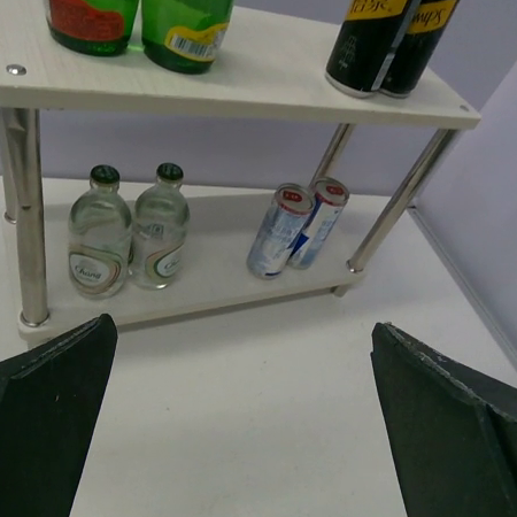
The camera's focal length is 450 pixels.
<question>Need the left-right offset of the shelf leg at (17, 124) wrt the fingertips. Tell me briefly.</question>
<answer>166 mm to the left, approximately.</answer>
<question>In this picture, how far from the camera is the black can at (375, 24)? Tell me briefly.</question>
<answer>Roughly 389 mm.</answer>
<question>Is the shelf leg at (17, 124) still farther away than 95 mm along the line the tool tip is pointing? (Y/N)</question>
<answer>Y</answer>
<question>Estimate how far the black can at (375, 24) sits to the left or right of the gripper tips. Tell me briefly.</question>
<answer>From here, 102 mm to the right.</answer>
